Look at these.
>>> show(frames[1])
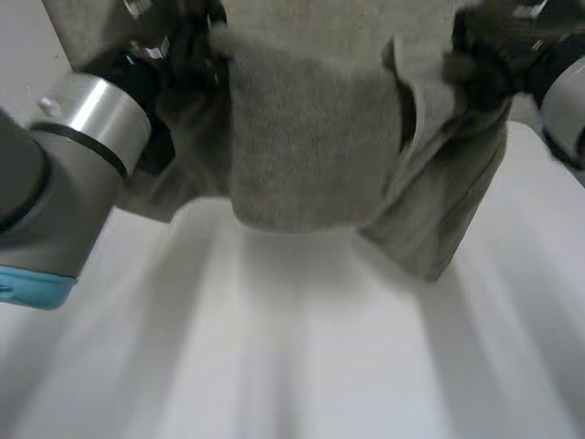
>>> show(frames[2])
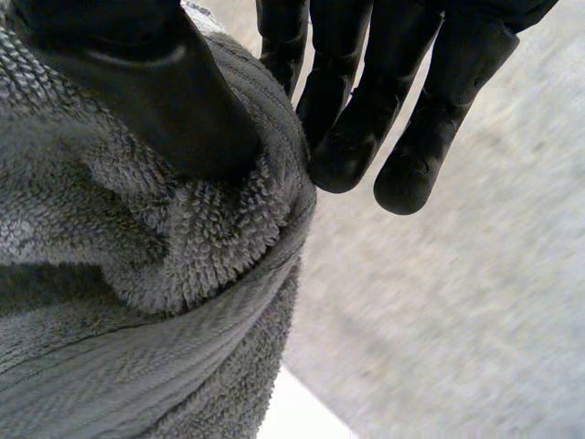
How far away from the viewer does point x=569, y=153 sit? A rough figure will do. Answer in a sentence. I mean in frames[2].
I'd estimate 57 cm.
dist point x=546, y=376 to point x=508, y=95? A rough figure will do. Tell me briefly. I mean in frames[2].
Estimated: 47 cm.
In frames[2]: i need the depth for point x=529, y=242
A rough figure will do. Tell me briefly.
59 cm, roughly.
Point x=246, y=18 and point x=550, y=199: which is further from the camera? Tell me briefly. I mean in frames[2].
Point x=246, y=18, I'd say.
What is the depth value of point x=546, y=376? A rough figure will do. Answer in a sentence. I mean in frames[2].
It's roughly 59 cm from the lens.
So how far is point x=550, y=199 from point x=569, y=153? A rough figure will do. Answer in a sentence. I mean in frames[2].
They're about 8 cm apart.
